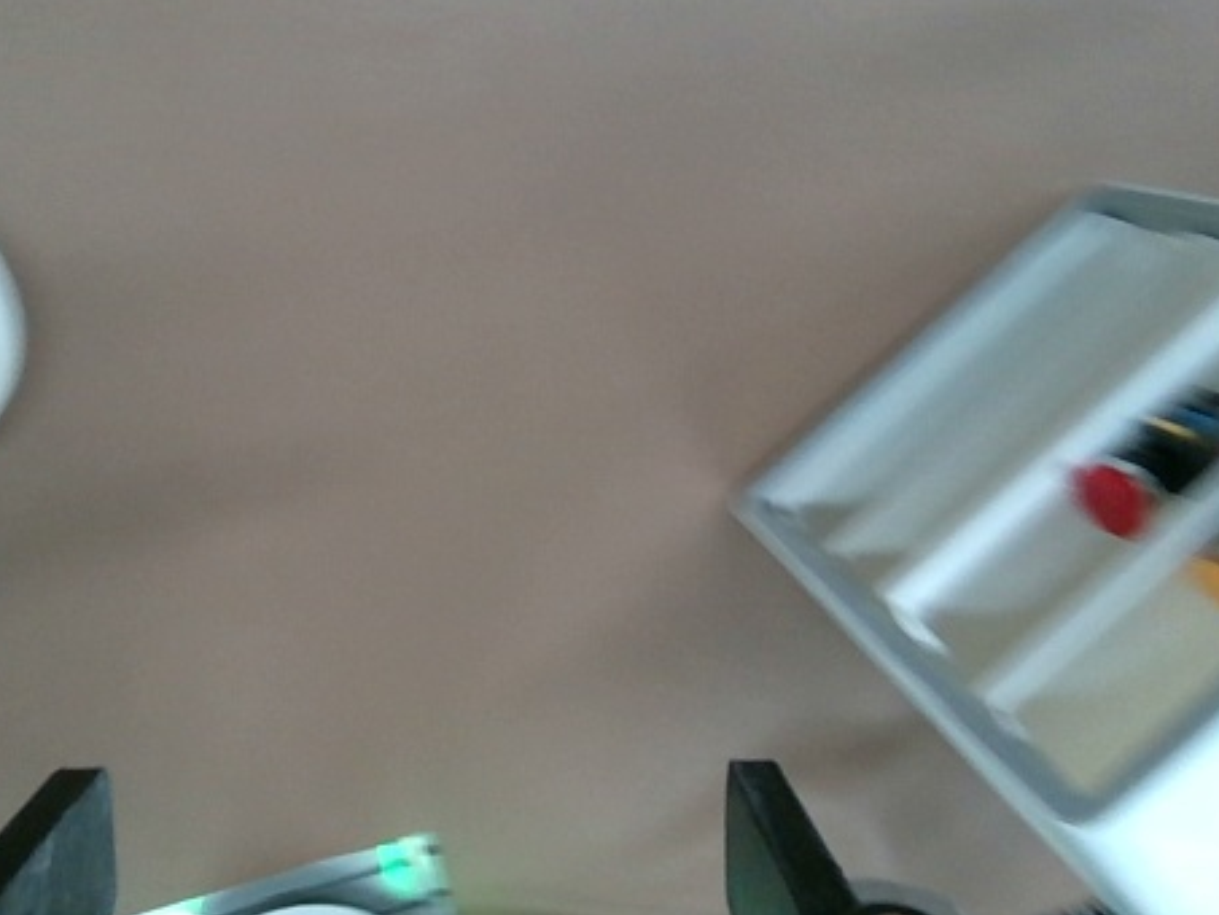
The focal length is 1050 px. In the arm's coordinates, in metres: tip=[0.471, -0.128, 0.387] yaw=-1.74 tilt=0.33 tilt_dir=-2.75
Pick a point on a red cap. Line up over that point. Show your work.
Red cap: pixel (1118, 501)
Where the gripper would land: (326, 243)
Offset right in the picture ~ 0.331 m
Offset up in the picture ~ -0.097 m
Picture right, in the arm's axes = (cos(yaw), sin(yaw)) = (cos(-1.74), sin(-1.74)) = (-0.168, -0.986)
Picture up, in the arm's axes = (-sin(yaw), cos(yaw)) = (0.986, -0.168)
Move = offset right * picture right + offset up * picture up = 0.331 * (-0.168, -0.986) + (-0.097) * (0.986, -0.168) = (-0.151, -0.310) m
New position = tip + move = (0.471, -0.128) + (-0.151, -0.310) = (0.320, -0.438) m
Length of the move = sqrt((-0.151)**2 + (-0.310)**2) = 0.345 m
Already lined up (within 0.02 m)? 0.345 >= 0.02, so no
